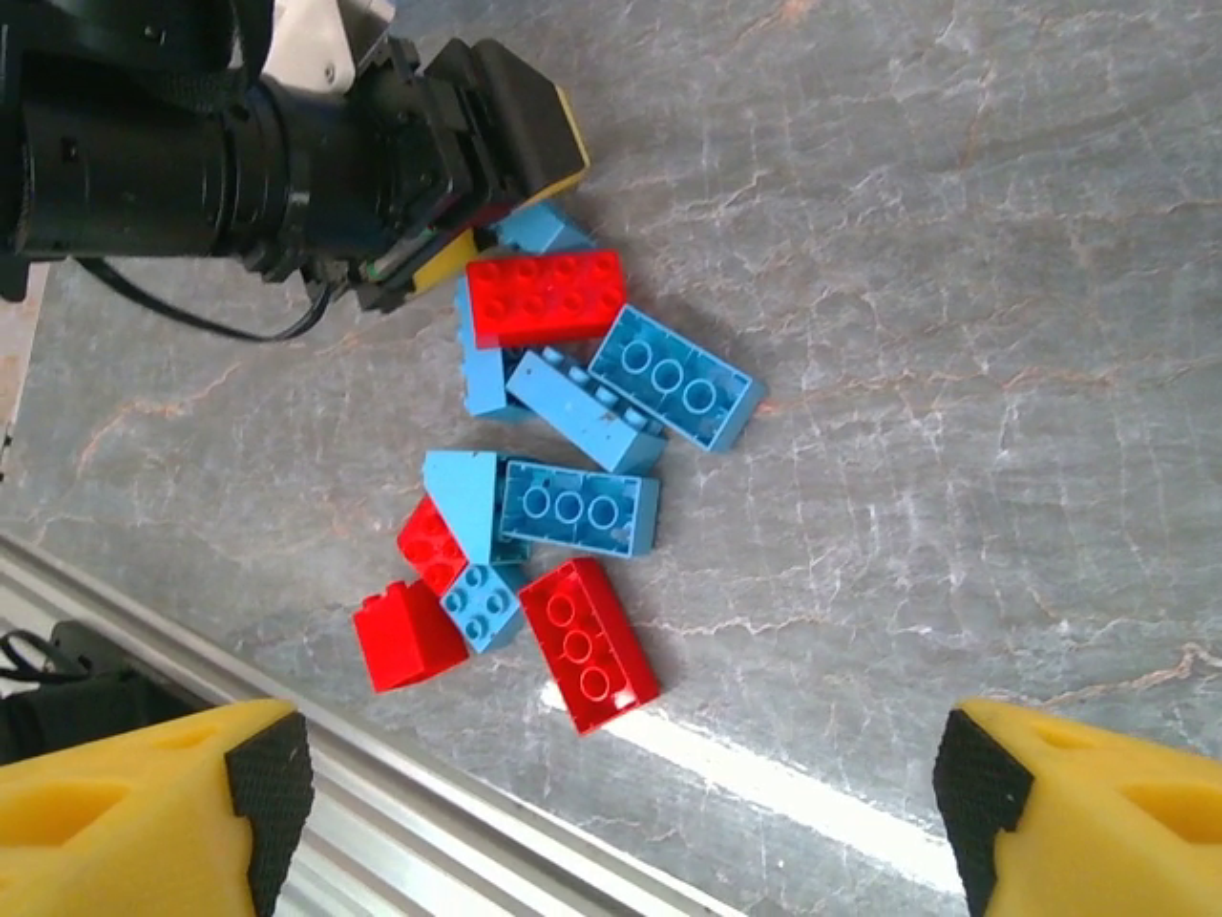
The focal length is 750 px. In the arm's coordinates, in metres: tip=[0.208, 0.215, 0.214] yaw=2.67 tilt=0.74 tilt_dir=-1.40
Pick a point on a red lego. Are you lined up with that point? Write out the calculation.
Red lego: at (575, 612)
Spot straight below the gripper: (886, 607)
Gap right in the image ≈ -0.115 m
Gap up in the image ≈ -0.005 m
Image right, in the arm's axes = (cos(yaw), sin(yaw)) = (cos(2.67), sin(2.67)) = (-0.891, 0.454)
Image up, in the arm's axes = (-sin(yaw), cos(yaw)) = (-0.454, -0.891)
Move = gap right × image right + gap up × image up = -0.115 × (-0.891, 0.454) + (-0.005) × (-0.454, -0.891) = (0.105, -0.048) m
Target = tip + move = (0.208, 0.215) + (0.105, -0.048) = (0.313, 0.167) m
Length of the move = √(0.105² + (-0.048)²) = 0.115 m
Lined up (within 0.02 m)? 0.115 ≥ 0.02, so no
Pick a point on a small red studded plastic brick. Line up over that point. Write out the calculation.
Small red studded plastic brick: at (531, 300)
Spot straight below the gripper: (886, 607)
Gap right in the image ≈ -0.125 m
Gap up in the image ≈ 0.120 m
Image right, in the arm's axes = (cos(yaw), sin(yaw)) = (cos(2.67), sin(2.67)) = (-0.891, 0.454)
Image up, in the arm's axes = (-sin(yaw), cos(yaw)) = (-0.454, -0.891)
Move = gap right × image right + gap up × image up = -0.125 × (-0.891, 0.454) + 0.120 × (-0.454, -0.891) = (0.057, -0.164) m
Target = tip + move = (0.208, 0.215) + (0.057, -0.164) = (0.265, 0.051) m
Length of the move = √(0.057² + (-0.164)²) = 0.174 m
Lined up before moving (within 0.02 m)? 0.174 ≥ 0.02, so no
